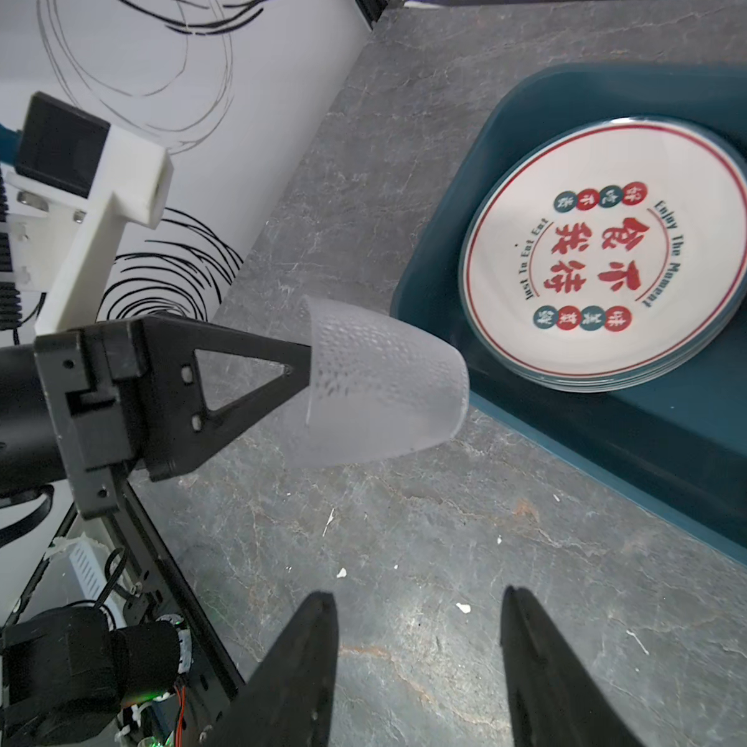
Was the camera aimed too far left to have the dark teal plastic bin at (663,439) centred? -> Yes.
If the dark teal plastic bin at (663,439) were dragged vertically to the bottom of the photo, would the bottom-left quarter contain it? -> No.
